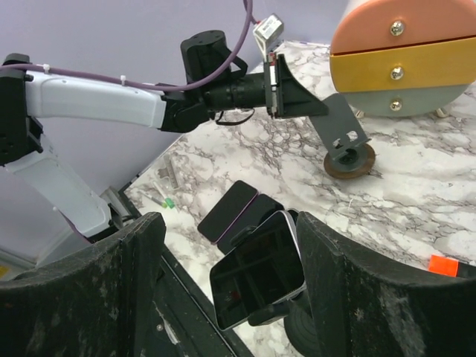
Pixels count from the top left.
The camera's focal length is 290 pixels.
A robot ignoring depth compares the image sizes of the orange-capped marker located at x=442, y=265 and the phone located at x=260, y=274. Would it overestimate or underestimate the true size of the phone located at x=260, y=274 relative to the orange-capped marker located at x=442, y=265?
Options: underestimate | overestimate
overestimate
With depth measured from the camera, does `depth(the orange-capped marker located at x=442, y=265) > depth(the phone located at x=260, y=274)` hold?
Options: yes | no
yes
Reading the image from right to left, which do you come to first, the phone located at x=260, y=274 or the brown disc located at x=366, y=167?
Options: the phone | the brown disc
the brown disc
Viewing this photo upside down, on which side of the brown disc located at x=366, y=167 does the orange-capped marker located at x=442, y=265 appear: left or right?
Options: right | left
left
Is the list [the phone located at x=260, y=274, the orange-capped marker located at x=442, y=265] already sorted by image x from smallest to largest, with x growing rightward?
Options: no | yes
yes
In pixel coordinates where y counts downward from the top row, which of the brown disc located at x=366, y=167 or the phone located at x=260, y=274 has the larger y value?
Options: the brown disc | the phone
the phone
